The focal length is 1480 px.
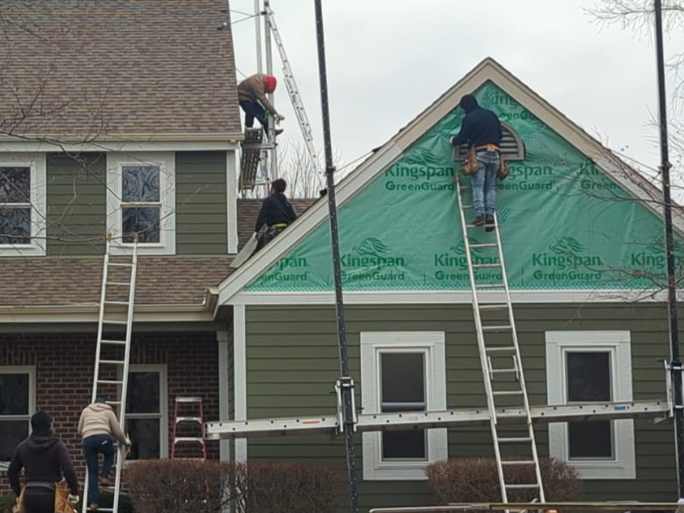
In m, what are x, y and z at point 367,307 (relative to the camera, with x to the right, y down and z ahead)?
(0.31, 0.63, 18.44)

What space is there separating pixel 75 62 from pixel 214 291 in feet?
18.9

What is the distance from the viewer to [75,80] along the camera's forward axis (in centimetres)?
2162

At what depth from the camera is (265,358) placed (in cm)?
1817

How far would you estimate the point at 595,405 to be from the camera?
56.3 feet

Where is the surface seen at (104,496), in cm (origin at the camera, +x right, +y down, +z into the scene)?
(-286, 290, 1772)

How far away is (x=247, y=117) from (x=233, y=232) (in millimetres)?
2766

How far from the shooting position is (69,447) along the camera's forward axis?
20.4 metres

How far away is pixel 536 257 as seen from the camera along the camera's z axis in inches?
735

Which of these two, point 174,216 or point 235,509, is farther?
point 174,216

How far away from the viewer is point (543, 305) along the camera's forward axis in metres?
18.6

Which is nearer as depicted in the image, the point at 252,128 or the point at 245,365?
the point at 245,365

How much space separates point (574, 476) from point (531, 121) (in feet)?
14.6

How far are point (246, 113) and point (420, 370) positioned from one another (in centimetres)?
623

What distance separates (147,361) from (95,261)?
62.2 inches

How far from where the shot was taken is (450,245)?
18598 mm

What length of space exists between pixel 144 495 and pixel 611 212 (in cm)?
678

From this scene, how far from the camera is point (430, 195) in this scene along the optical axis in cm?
1861

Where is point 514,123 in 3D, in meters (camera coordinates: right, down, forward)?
(2.15, -1.67, 18.84)

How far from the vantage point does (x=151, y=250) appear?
2052 cm

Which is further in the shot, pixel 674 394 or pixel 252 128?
pixel 252 128
